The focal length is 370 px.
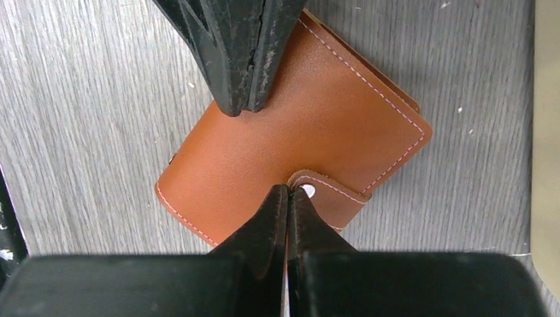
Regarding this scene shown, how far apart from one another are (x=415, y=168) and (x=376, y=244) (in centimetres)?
4.6

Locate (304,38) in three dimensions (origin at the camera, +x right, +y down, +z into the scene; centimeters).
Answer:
(0.9, -4.3, 13.2)

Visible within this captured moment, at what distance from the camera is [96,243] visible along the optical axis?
0.683ft

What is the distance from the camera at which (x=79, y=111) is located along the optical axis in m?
0.178

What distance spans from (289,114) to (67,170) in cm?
12.4

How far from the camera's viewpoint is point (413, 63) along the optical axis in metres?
0.152

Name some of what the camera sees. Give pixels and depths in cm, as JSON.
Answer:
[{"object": "tray", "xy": [556, 153], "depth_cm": 13.4}]

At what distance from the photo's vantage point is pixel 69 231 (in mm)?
207

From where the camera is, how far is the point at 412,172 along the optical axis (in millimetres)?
172

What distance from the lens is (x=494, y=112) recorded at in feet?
0.514

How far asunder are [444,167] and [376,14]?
76 mm

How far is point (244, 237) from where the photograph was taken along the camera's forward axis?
9.2cm

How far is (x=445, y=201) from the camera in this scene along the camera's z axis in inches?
6.91

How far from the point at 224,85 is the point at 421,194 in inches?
4.29

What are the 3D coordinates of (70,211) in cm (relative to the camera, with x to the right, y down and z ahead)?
(-11.2, 2.8, 20.1)

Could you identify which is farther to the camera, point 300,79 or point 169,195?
point 169,195

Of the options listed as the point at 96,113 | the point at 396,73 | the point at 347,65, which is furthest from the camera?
the point at 96,113

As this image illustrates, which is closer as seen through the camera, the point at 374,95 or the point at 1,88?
the point at 374,95
